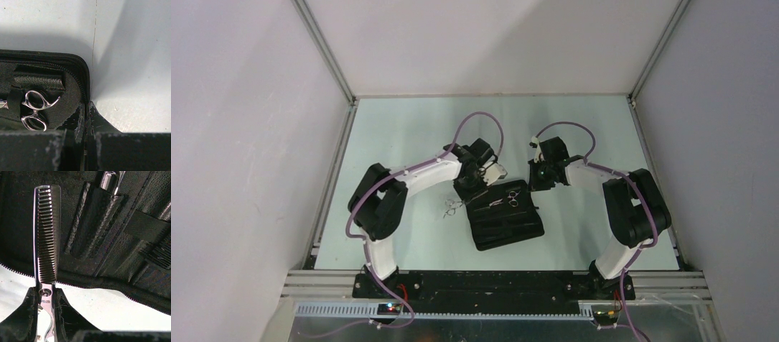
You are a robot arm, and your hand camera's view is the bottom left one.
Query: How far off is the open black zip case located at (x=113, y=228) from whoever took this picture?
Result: 14.7 cm
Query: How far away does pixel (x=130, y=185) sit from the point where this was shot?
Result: 13.1 cm
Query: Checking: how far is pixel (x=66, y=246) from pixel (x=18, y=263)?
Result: 3.9 cm
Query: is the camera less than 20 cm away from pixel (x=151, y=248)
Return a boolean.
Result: True
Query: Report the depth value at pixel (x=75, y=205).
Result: 13.3 cm
